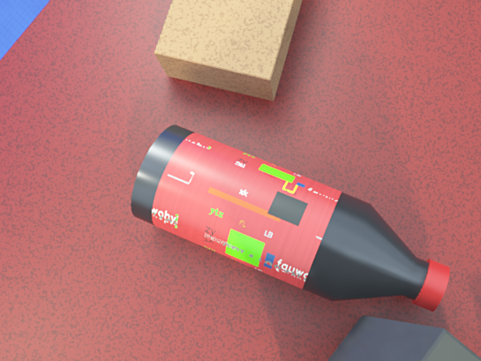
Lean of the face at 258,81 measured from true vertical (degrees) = 1°
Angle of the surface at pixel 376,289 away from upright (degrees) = 35°
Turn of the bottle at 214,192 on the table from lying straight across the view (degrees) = 24°
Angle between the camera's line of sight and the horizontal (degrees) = 76°
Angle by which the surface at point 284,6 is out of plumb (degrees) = 89°
